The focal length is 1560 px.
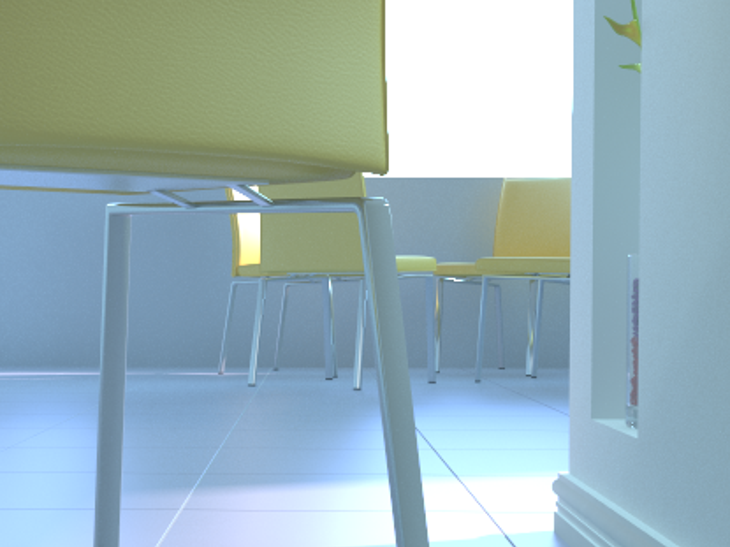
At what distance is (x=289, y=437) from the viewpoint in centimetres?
280

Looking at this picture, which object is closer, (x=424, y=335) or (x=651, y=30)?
(x=651, y=30)

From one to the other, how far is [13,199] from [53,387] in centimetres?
165

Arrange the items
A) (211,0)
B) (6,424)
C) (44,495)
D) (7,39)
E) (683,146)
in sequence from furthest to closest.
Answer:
(6,424), (44,495), (683,146), (211,0), (7,39)

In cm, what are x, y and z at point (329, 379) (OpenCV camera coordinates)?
(-11, 33, 490)

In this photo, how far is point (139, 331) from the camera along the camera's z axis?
585 centimetres

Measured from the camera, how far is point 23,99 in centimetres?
90

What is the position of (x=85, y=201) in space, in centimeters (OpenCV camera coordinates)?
(-106, -27, 585)

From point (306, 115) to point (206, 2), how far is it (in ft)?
0.33

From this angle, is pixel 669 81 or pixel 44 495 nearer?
pixel 669 81

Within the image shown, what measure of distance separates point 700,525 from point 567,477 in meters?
0.52

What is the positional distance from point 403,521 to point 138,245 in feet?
16.1

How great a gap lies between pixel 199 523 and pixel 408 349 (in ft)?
13.8

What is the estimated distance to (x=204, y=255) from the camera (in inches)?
231

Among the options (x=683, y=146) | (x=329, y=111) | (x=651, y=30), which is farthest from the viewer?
(x=651, y=30)

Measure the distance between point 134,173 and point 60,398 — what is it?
2.90 m

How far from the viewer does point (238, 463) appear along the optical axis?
7.63 ft

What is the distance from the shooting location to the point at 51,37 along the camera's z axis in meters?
0.91

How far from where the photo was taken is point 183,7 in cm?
97

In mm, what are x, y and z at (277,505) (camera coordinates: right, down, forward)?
(-105, 276, 1841)

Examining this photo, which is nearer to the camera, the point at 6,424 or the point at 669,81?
the point at 669,81

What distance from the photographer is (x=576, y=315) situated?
5.31ft

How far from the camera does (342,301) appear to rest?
5.88 m
